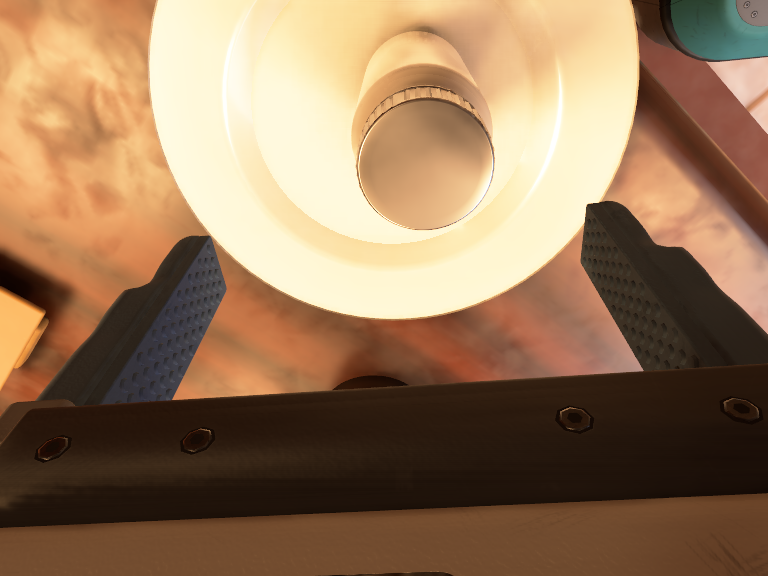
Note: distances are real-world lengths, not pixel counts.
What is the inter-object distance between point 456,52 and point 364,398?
234 millimetres

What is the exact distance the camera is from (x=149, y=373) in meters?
0.119

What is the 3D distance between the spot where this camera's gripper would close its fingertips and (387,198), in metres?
0.032

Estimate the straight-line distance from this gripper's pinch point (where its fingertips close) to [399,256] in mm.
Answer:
181

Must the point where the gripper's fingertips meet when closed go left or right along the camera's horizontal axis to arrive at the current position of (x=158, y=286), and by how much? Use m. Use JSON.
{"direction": "left", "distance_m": 0.061}

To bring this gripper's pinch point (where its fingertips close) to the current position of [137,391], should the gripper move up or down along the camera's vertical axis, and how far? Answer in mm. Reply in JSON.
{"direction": "down", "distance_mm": 34}

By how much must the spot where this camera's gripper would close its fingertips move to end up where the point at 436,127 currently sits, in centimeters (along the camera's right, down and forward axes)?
(1.3, -4.0, 1.2)

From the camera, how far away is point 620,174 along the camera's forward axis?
32.2 centimetres

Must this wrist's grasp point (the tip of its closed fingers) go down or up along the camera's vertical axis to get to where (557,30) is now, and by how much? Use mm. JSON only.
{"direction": "up", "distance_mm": 116}

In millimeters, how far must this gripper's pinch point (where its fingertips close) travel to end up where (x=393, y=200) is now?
32

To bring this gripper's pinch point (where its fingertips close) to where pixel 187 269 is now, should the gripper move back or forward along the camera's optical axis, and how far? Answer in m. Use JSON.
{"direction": "back", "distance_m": 0.019}

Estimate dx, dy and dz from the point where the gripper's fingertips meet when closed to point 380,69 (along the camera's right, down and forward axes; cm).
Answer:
(-0.5, -7.6, 5.3)

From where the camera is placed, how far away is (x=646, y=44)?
0.968 meters

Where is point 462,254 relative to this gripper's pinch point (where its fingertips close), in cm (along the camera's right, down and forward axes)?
(4.6, -0.9, 17.4)

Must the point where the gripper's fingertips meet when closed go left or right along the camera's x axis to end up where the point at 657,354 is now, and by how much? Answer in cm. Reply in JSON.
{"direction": "right", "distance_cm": 5.4}

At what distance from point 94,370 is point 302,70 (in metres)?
0.226

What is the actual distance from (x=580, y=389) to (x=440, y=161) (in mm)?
122

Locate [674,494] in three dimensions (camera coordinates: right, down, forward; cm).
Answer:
(3.3, 2.3, 6.1)

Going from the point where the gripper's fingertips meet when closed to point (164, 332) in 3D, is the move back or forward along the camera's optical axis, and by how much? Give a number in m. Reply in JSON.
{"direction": "back", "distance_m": 0.036}

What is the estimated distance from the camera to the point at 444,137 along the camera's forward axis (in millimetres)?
177
